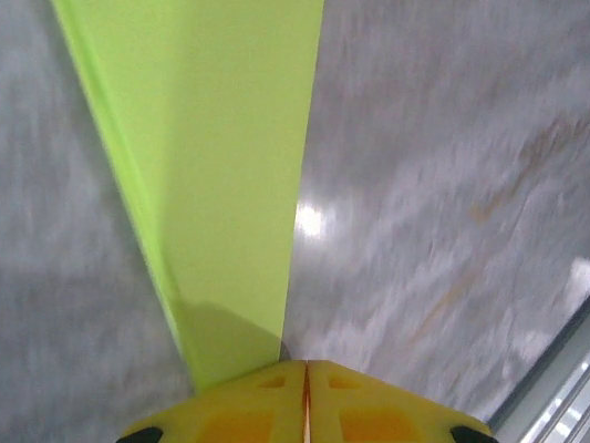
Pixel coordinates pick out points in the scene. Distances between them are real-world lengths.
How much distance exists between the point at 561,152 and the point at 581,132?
1.4 centimetres

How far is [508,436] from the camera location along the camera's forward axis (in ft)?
0.55

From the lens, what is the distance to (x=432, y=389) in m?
0.13

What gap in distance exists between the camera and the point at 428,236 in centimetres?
11.1

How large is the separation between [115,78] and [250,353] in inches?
2.13

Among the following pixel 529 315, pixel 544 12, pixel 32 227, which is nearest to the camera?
pixel 32 227

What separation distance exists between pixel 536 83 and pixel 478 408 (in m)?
0.11

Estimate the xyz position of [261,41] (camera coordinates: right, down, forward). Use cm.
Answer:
(-0.6, -3.0, 7.3)

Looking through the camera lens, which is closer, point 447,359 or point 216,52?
point 216,52

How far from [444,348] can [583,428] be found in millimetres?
151

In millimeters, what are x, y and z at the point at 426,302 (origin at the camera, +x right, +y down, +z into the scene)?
(36, 22, 117)

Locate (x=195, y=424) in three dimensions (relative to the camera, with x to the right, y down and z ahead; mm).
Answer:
(-15, 31, 66)

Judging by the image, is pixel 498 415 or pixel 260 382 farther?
pixel 498 415

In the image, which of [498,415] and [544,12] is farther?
[498,415]

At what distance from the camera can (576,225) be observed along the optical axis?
16.0 cm

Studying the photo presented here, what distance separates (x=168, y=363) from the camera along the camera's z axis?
0.08 m

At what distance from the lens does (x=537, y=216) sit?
0.14 metres

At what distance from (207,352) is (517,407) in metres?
0.14

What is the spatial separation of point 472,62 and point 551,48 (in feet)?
0.12

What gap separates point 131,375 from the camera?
0.07m

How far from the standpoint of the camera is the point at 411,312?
11.4cm

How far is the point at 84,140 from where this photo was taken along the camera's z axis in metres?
0.06

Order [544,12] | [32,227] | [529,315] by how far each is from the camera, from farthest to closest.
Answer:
[529,315], [544,12], [32,227]
